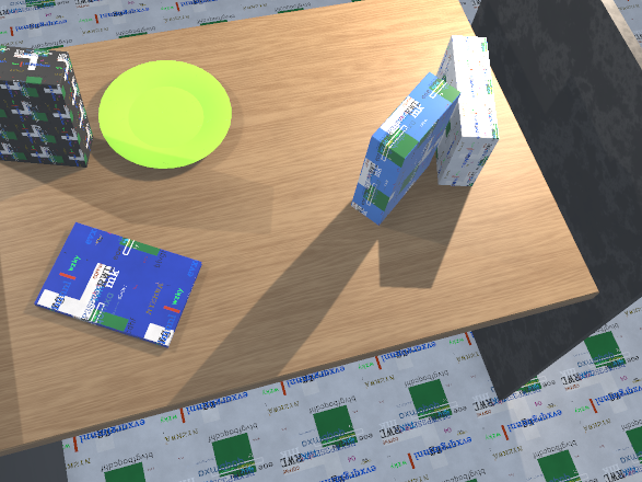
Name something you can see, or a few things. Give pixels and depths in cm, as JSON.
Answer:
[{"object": "plate", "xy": [164, 114], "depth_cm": 126.2}, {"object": "box", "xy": [469, 112], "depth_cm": 115.2}]

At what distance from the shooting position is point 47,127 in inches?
43.56

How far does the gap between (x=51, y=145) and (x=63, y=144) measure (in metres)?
0.020

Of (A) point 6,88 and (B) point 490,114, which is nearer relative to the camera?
(A) point 6,88

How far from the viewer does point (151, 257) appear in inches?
44.97

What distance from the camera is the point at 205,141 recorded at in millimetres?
1239

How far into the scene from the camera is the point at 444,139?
4.048 feet

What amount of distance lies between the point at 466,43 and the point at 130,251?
2.069 ft

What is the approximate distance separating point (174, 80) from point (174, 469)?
0.951 meters

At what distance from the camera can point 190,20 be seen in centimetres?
235.6

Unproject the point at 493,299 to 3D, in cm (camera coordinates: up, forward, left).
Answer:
(-9.2, 118.3, -27.3)

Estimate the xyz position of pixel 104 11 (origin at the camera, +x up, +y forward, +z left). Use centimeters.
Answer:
(72.1, 233.5, 68.1)

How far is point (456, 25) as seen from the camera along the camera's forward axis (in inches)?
56.01

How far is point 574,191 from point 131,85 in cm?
81.6

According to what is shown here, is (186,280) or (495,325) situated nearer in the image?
(186,280)

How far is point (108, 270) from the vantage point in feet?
3.697

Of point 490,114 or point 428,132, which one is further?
point 490,114

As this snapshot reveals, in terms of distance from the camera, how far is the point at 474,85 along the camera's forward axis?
1.176 meters
